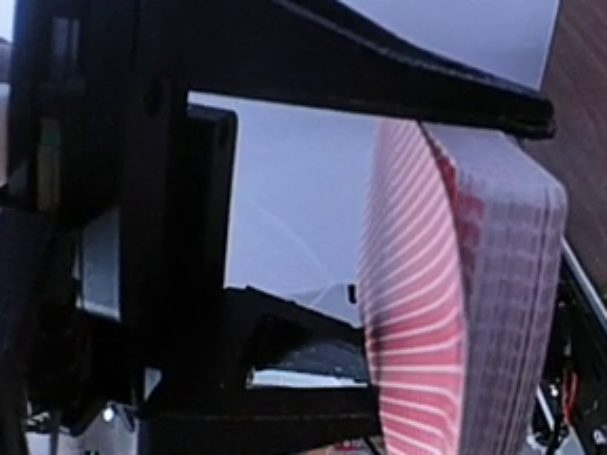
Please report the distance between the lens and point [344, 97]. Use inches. ~4.9 inches
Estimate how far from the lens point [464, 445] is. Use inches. ~3.9 inches
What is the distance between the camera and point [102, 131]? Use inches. ~4.9 inches
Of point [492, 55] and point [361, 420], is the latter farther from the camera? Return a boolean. False
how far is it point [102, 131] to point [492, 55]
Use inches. ~19.1 inches
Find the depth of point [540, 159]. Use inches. ~20.4 inches
